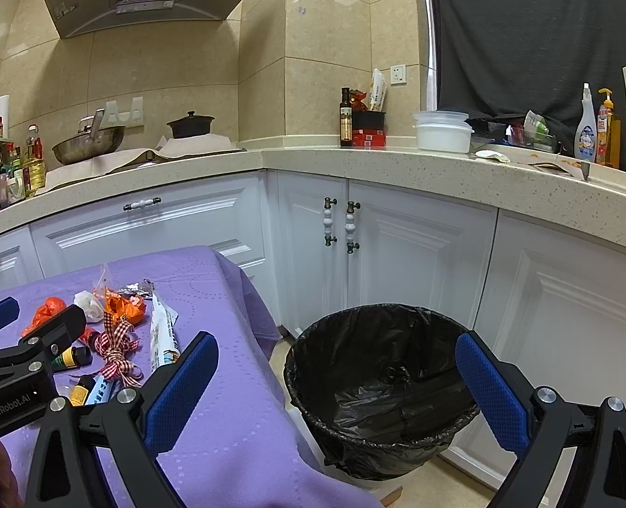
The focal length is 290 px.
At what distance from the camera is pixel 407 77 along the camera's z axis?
960mm

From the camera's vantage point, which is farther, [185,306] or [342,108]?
[342,108]

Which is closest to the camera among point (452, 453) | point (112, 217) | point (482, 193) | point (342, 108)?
point (482, 193)

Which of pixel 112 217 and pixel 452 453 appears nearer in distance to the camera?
pixel 452 453

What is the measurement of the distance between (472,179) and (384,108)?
91.3 cm

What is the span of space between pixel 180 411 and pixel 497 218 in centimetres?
43.7

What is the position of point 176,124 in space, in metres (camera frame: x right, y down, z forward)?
(-0.532, -0.492, 0.935)

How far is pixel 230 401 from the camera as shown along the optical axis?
21.1 cm

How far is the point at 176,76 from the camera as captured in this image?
1068 millimetres

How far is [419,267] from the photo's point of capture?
510 millimetres

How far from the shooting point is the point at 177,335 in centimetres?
29.1

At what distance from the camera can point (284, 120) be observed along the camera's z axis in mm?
969

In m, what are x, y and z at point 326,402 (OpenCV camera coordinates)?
(0.017, 0.231, 0.406)

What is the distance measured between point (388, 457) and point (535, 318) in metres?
0.296

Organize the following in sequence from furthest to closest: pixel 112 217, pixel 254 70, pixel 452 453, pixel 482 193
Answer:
pixel 254 70
pixel 112 217
pixel 452 453
pixel 482 193

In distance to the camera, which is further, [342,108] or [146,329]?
[342,108]

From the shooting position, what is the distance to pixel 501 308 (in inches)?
14.96

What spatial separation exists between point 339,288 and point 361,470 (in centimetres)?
49.3

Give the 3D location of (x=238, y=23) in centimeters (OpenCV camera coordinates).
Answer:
(-42.3, -120.1, 111.3)

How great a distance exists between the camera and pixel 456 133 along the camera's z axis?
0.677 metres

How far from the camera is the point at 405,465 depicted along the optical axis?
25.6 centimetres

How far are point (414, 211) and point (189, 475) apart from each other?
1.623ft

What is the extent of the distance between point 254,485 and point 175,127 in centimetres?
113.7
